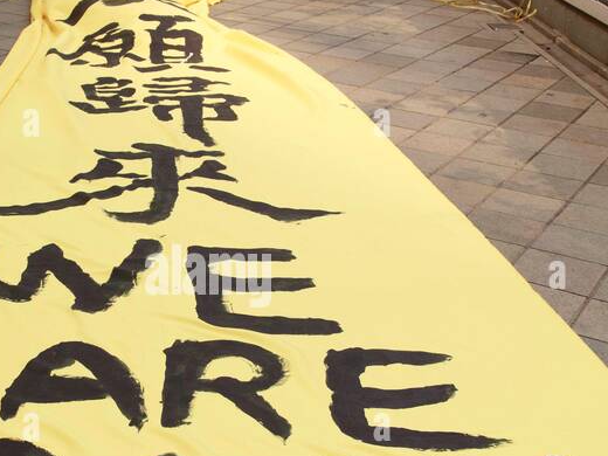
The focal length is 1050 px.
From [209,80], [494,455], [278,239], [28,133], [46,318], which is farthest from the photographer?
[209,80]

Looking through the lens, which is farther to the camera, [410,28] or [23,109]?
[410,28]

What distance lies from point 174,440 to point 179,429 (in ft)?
0.16

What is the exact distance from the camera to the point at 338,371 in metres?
2.59

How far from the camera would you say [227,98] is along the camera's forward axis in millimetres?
4782

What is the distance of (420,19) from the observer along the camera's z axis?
700cm

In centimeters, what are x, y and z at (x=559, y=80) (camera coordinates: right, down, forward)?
(133, -77, 578)

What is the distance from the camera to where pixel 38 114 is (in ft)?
14.6

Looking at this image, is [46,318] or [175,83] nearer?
[46,318]

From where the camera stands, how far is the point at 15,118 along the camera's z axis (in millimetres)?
4399

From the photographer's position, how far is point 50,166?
3871 millimetres

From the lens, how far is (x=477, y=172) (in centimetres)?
429

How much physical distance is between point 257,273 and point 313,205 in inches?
23.9

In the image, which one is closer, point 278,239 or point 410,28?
point 278,239

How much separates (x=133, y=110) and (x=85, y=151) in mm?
552

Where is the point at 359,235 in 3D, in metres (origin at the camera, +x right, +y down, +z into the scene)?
(0.18, 0.03, 3.43)

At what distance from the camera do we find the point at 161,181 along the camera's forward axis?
376cm

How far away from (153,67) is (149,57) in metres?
0.17

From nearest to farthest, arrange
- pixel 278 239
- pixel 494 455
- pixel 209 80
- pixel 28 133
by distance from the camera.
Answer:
pixel 494 455, pixel 278 239, pixel 28 133, pixel 209 80

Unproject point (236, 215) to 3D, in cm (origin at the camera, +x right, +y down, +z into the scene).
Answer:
(-23, -4, 351)

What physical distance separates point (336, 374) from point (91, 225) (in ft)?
3.83

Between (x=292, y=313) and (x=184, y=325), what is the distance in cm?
31

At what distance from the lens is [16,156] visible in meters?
3.97
